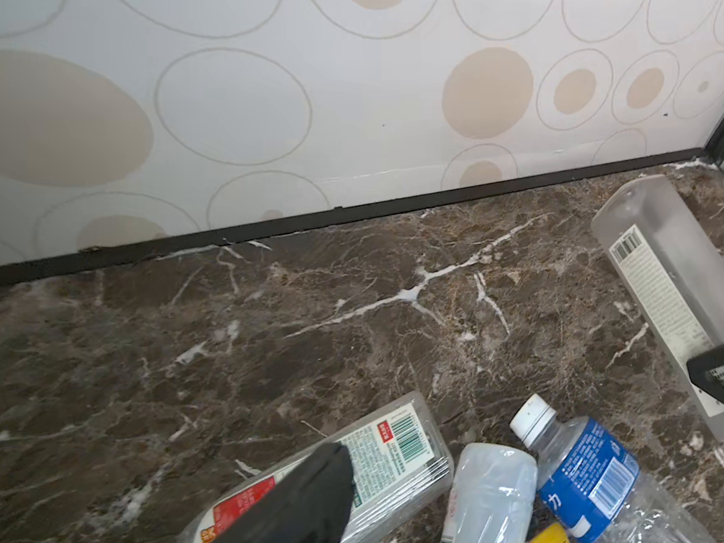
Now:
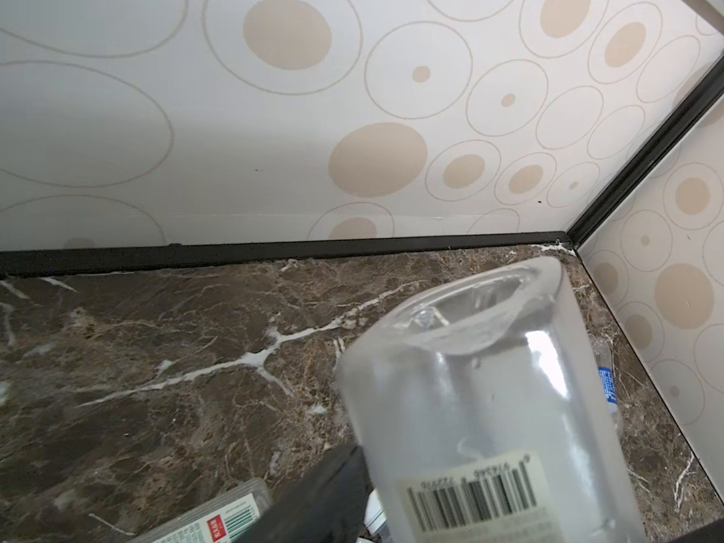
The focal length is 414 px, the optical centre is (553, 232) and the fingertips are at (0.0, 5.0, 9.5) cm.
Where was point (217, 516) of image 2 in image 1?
[385, 421]
